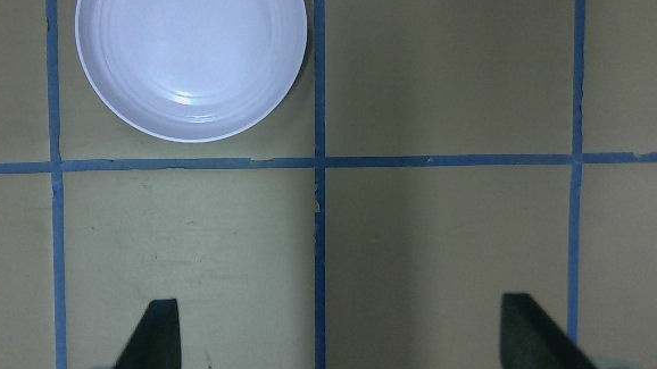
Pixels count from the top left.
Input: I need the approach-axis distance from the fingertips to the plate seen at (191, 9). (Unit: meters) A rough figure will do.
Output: 0.33
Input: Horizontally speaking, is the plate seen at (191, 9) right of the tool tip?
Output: No
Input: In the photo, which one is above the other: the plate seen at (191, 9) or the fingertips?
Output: The plate seen at (191, 9)
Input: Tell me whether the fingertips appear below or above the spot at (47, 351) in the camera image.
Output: Above
